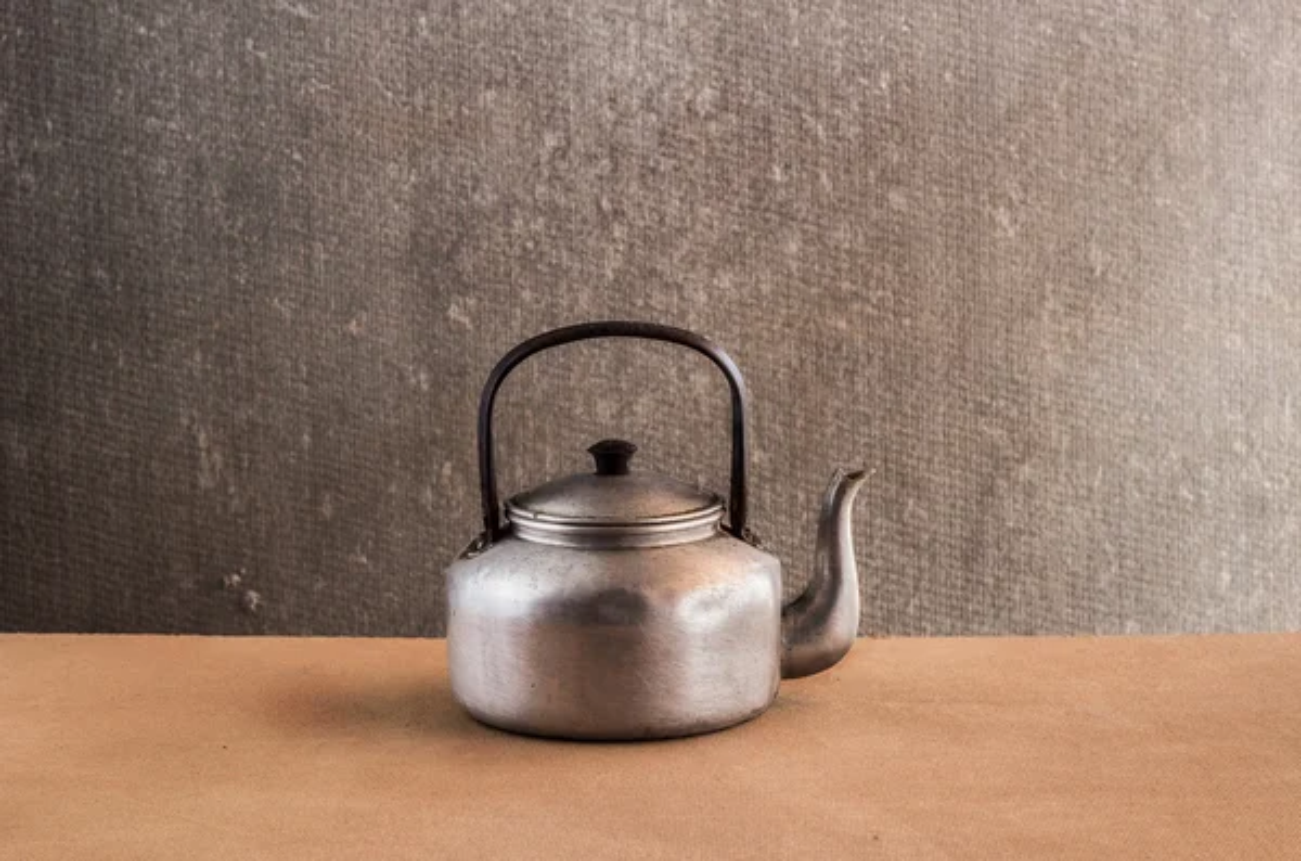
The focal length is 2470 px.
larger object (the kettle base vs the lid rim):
the kettle base
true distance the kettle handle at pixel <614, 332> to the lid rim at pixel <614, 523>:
0.1m
